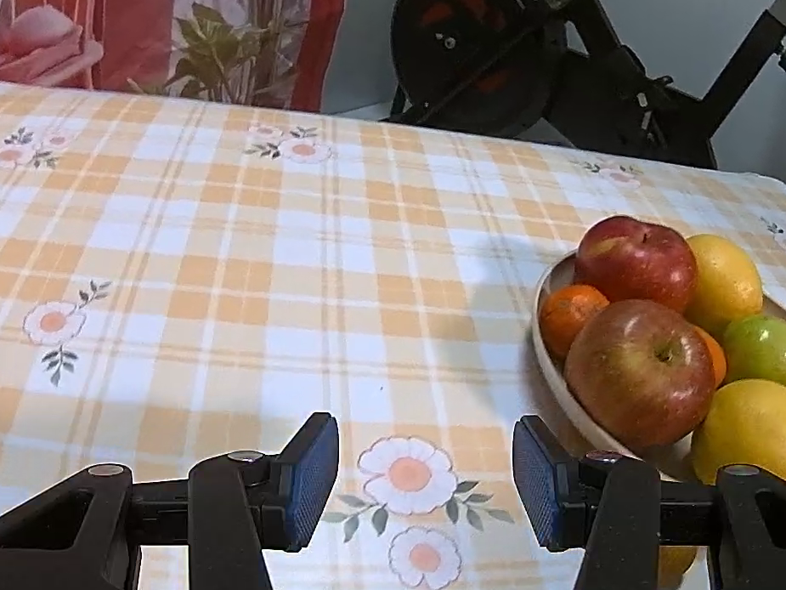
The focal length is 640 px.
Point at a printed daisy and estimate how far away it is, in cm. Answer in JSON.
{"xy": [414, 479], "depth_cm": 24.4}
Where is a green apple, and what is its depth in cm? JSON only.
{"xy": [763, 345], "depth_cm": 29.0}
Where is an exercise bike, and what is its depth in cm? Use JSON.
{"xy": [484, 61], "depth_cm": 136.9}
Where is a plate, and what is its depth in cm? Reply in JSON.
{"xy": [678, 460], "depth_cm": 26.8}
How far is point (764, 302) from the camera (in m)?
0.361
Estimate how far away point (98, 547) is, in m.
0.071
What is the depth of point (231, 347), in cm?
27.8
